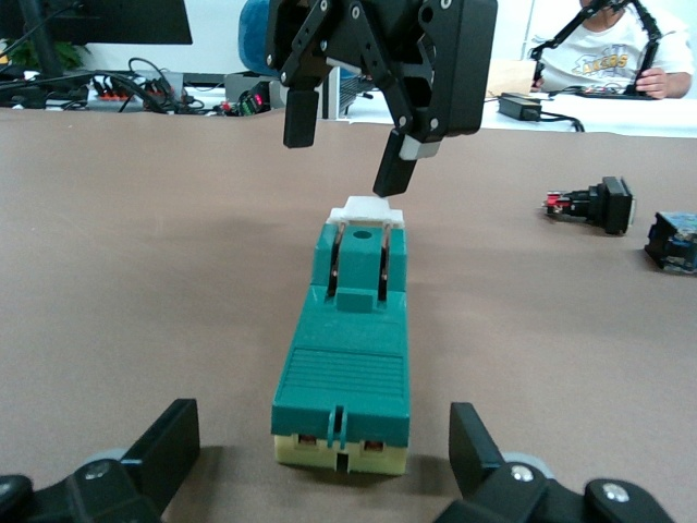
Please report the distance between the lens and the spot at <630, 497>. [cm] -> The spot at <630, 497> sits about 9.2 cm away.
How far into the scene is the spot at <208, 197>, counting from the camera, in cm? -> About 36.8 cm.
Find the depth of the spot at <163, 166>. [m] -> I'd say 0.446 m.
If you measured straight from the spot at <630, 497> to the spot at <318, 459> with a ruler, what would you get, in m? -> Best guess: 0.087 m.
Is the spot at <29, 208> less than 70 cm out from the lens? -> Yes.
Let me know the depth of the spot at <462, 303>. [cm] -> 23.6 cm or so.
